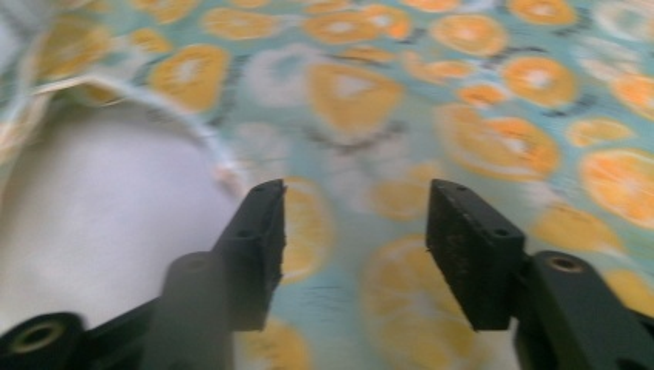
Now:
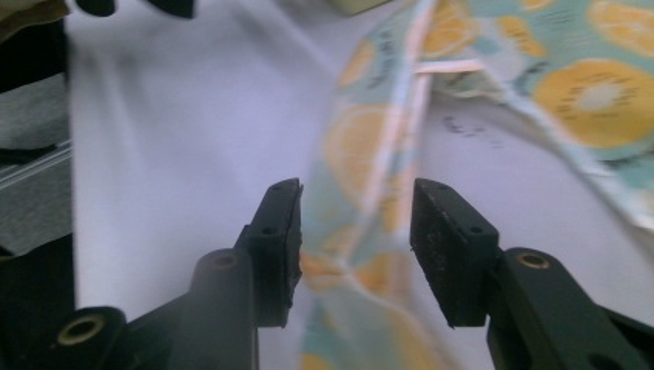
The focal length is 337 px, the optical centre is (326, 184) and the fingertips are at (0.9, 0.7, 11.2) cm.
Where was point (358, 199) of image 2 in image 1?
[36, 177]
